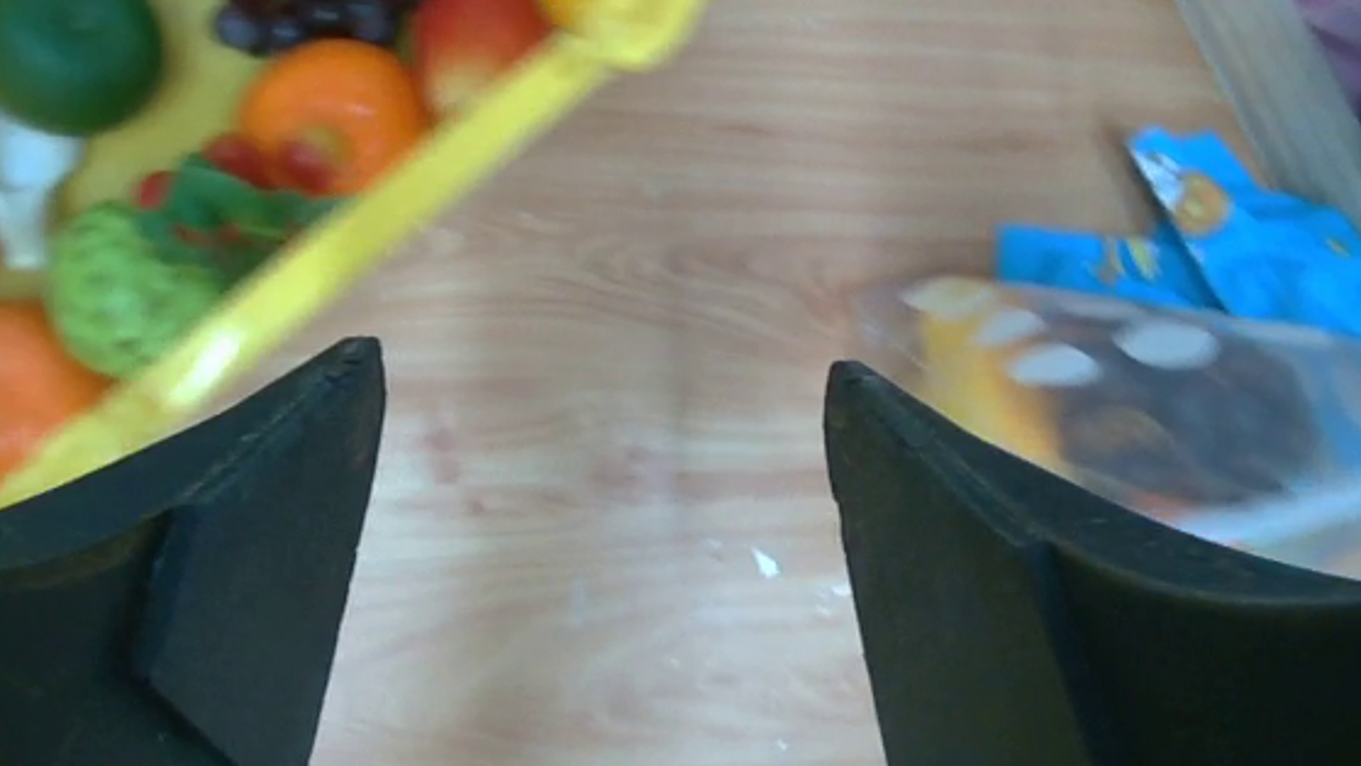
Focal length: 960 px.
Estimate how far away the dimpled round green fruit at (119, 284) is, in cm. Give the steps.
Real size: about 4.5 cm
Opposite edges: (63, 341), (155, 249)
Size in the image = sqrt((155 - 63)^2 + (341 - 249)^2) = 130 px
Distance from the camera = focal length * real size / size in the image = 960 * 4.5 / 130 = 33.2 cm
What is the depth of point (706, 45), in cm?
48.6
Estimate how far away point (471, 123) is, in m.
0.226
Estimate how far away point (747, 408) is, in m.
0.472
